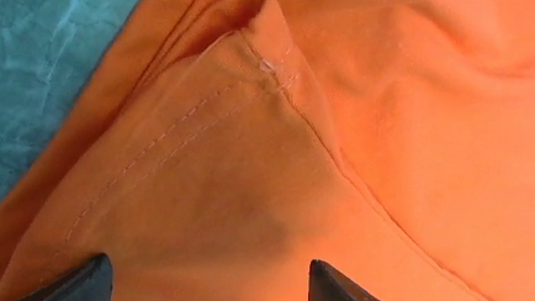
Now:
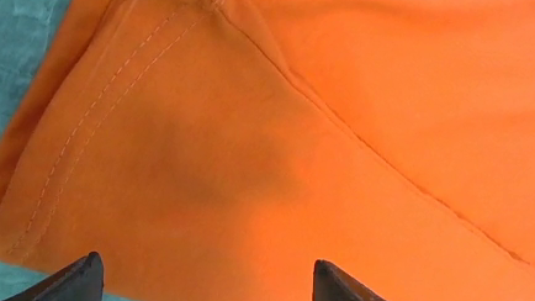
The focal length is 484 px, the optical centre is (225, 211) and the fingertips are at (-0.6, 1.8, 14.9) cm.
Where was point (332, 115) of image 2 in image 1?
[369, 197]
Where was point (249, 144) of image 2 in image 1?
[280, 227]
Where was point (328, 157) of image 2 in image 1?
[357, 237]
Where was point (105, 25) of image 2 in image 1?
[141, 94]
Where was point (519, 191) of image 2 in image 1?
[531, 262]
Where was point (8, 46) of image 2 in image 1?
out of view
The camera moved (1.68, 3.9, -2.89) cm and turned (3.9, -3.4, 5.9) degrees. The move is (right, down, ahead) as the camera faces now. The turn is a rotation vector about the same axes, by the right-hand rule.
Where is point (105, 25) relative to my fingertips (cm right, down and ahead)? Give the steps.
Same point in image 1: (141, 94)
Lens distortion: small
Without the rotation = (141, 94) rotated by (-3.9, 3.4, -5.9) degrees = (162, 137)
Parallax in y = 137 - 25 = 112 px
Pixels from centre = 137 - 211 = -74 px
Depth = (focal length × move down - pixels from centre × move ahead) / parallax = (484 × 3.9 - (-74) × (-2.89)) / 112 = (1887.6 - 213.86) / 112 = 1673.74 / 112 = 14.9 cm
Right of the camera = (x - centre x) × depth / focal length = (105 - 225) × 14.9 / 484 = -3.7 cm
Down from the camera = (y - centre y) × depth / focal length = (25 - 211) × 14.9 / 484 = -5.7 cm
From the fingertips = (right, down, depth) - fingertips = (-3.7, -5.7, 14.9) - (-0.6, 1.8, 14.9) = (-3.1, -7.5, 0.0) cm
Between the fingers? no
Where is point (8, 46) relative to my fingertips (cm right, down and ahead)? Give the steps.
Same point in image 1: out of view, so can't triangulate
Estimated depth ≈ 14.7 cm
Right of the camera = (x - centre x) × depth / focal length = (8 - 225) × 14.7 / 484 = -6.6 cm
Down from the camera = (y - centre y) × depth / focal length = (46 - 211) × 14.7 / 484 = -5.0 cm
From the fingertips = (right, down, depth) - fingertips = (-6.6, -5.0, 14.7) - (-0.6, 1.8, 14.9) = (-6.0, -6.8, -0.2) cm
Between the fingers? no
